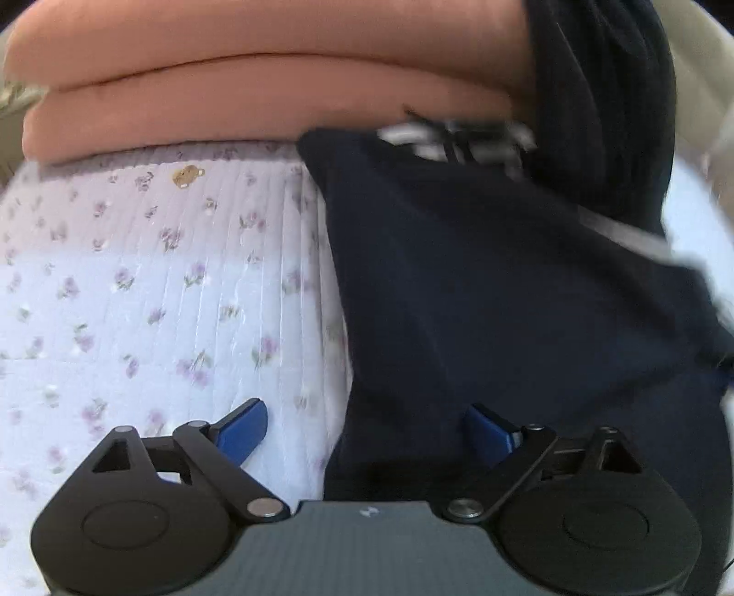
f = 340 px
How much more distant from the viewpoint is the surface at (330,52) than the surface at (459,500)? Round it. Don't use digits. Answer: Eleven centimetres
How much more distant from the viewpoint is the surface at (288,102) than the floral sheet at pixel (137,284)? Round it. Don't use digits. Answer: Three centimetres
How much more distant from the viewpoint is the surface at (564,171) than the surface at (84,289)? Round it. Don't use digits. Answer: Four centimetres
Give the depth of the surface at (438,239) relative to the camera. Round it. Don't use digits. Answer: Eighteen centimetres
the depth at the surface at (627,458)? Round it. Don't use digits. Answer: Seven centimetres
How far is it from the surface at (84,289) over to the floral sheet at pixel (137,284)? Round it. Don't use digits. Answer: Four centimetres
distance the surface at (330,52) and the surface at (438,239)
Round it. Don't use digits. Answer: Fifteen centimetres
